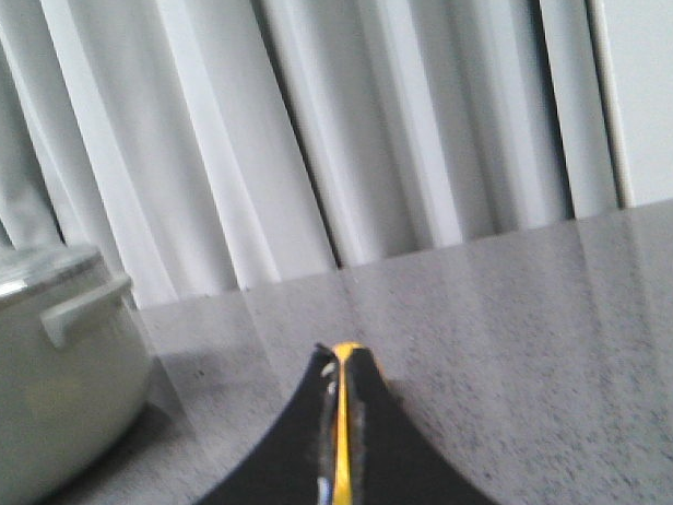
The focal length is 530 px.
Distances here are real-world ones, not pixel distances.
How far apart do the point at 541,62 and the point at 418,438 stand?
64.1 cm

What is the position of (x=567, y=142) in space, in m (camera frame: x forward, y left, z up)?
(0.636, -0.275, 0.131)

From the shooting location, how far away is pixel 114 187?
777mm

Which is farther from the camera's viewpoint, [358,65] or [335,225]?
[335,225]

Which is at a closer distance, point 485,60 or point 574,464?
point 574,464

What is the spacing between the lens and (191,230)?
780mm

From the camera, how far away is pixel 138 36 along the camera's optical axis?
727 mm

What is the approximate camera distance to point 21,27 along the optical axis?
29.17 inches

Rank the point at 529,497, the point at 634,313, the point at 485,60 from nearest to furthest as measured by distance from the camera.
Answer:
the point at 529,497 → the point at 634,313 → the point at 485,60

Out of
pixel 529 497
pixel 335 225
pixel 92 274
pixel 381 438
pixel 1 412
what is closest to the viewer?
pixel 381 438

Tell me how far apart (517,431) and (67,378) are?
0.29 meters

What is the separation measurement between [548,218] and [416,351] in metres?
0.34

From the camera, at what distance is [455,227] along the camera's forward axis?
2.276ft

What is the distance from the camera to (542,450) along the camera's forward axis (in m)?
0.28

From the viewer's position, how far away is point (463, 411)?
0.33 m

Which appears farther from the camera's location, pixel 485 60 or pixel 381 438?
pixel 485 60

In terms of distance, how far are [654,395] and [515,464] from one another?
3.54 inches

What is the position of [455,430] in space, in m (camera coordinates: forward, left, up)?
(0.316, -0.069, -0.104)

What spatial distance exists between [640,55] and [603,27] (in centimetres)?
4.9

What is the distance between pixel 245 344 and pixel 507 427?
1.023 feet

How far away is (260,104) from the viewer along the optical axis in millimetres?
690

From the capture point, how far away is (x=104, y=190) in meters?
0.79

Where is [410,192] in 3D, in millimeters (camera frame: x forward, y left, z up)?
(724, -100, 81)
